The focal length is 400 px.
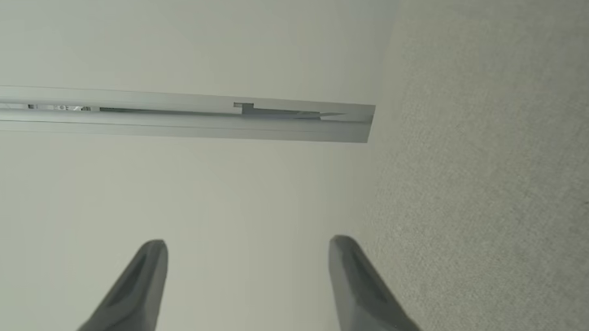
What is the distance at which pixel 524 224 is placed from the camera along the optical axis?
188 millimetres

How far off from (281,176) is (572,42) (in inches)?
23.27

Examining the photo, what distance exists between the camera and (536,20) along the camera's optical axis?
196mm

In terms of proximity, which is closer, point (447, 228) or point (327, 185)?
point (447, 228)

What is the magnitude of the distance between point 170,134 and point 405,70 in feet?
1.558

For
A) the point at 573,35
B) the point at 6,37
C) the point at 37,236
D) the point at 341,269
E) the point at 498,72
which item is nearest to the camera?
the point at 341,269

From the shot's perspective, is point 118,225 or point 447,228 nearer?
point 447,228

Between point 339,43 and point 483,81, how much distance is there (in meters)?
0.458

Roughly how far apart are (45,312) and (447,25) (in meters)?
0.913

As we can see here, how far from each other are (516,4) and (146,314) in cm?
21.6

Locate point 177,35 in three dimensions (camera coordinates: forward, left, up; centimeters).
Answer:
(64.4, 18.6, 20.5)

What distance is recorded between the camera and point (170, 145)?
2.316ft

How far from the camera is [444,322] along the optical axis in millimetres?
241

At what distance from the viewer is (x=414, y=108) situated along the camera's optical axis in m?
0.312

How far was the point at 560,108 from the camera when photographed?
0.582 ft

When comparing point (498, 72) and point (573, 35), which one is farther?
point (498, 72)

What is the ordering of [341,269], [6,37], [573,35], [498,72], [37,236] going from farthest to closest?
[37,236]
[6,37]
[498,72]
[573,35]
[341,269]

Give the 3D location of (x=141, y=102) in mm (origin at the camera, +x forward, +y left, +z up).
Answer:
(685, 264, 109)

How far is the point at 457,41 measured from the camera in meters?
0.260

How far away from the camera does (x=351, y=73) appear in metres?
0.686

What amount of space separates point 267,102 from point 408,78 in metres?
0.396

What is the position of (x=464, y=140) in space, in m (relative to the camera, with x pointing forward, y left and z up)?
(0.243, -0.095, 0.013)

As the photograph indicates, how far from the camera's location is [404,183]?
317 millimetres
